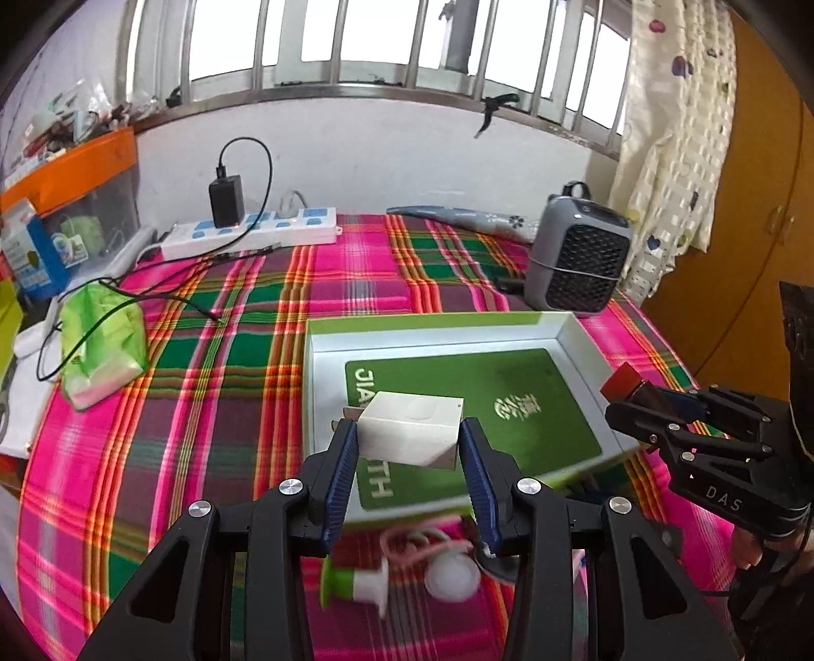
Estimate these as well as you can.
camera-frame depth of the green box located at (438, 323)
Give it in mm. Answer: 247 mm
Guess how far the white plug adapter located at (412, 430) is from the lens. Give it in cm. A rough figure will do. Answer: 11 cm
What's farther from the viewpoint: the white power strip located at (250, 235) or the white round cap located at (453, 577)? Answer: The white power strip
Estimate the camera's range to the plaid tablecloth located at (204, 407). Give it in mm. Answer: 194 mm
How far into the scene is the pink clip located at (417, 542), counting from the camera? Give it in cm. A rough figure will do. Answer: 14 cm
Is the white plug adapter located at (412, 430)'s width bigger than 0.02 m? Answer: Yes
